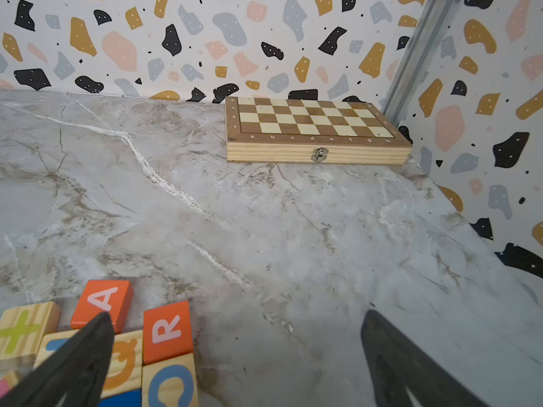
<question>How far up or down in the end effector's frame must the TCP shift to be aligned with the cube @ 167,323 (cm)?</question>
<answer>Down by 6.5 cm</answer>
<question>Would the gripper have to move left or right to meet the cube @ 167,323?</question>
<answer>Left</answer>
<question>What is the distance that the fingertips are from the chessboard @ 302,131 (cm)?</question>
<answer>Around 27.0 cm</answer>
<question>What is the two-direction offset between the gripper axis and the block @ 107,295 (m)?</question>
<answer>Left by 0.092 m and down by 0.057 m</answer>
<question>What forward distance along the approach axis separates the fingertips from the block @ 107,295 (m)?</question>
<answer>Around 0.060 m</answer>
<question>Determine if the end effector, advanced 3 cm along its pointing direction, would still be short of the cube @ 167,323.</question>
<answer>Yes</answer>
